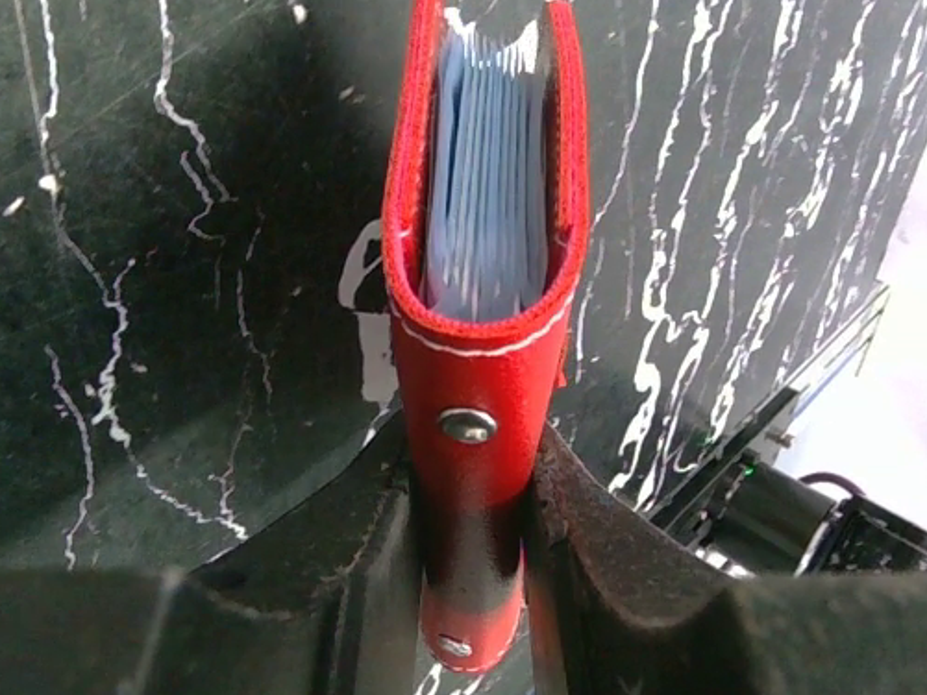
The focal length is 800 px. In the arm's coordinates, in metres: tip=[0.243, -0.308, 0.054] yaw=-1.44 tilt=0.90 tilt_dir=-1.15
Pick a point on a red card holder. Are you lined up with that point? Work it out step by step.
Red card holder: pixel (478, 368)
Where the gripper would land if lowered vertically: (333, 339)
Error right in the image ~ -0.033 m, after correcting for the viewing angle (in raw pixels, the point is right of the landing spot)
Error up in the image ~ 0.051 m, after correcting for the viewing angle (in raw pixels, the point is below the landing spot)
Image right, in the arm's axes = (cos(yaw), sin(yaw)) = (cos(-1.44), sin(-1.44)) = (0.130, -0.991)
Image up, in the arm's axes = (-sin(yaw), cos(yaw)) = (0.991, 0.130)
Move = error right * image right + error up * image up = -0.033 * (0.130, -0.991) + 0.051 * (0.991, 0.130) = (0.046, 0.039) m
Goal = tip + move = (0.243, -0.308) + (0.046, 0.039) = (0.289, -0.269) m
Length of the move = sqrt(0.046**2 + 0.039**2) = 0.060 m
Lined up (within 0.02 m)? 0.060 >= 0.02, so no
